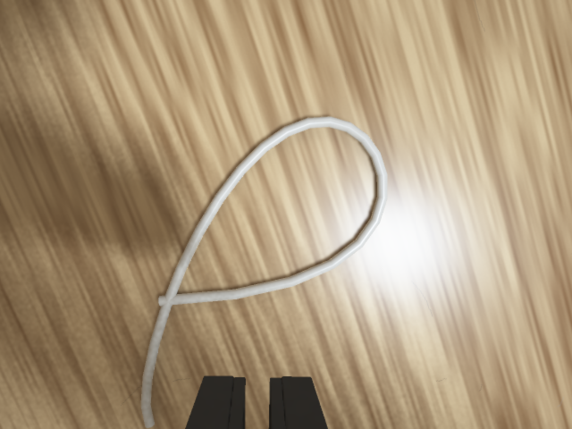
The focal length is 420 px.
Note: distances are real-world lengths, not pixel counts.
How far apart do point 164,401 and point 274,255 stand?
8.4cm

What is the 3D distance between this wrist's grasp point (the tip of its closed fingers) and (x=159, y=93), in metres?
0.128

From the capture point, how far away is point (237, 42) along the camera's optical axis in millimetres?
168

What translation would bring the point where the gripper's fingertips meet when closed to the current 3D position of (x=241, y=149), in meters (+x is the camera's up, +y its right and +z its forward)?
(0.069, -0.012, 0.083)

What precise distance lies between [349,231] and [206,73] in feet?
0.287

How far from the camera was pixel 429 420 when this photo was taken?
19.9 cm

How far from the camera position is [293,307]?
0.186 metres

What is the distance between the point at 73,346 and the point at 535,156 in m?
0.214

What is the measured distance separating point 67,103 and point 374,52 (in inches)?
4.94

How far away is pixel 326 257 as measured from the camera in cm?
18.4

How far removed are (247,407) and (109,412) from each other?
62 mm

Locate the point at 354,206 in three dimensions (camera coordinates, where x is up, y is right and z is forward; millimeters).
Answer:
(3, 29, 181)

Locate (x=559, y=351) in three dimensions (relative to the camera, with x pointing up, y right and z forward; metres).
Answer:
(-0.062, 0.123, 0.197)

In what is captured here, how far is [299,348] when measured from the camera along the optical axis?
189 mm

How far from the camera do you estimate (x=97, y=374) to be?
0.609ft

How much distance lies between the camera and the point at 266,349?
189 millimetres

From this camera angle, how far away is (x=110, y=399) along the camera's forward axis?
18.8 centimetres

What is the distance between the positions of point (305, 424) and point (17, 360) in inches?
6.50

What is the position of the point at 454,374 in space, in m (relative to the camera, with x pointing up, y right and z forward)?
(-0.073, 0.076, 0.196)

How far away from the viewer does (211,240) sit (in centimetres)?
17.9
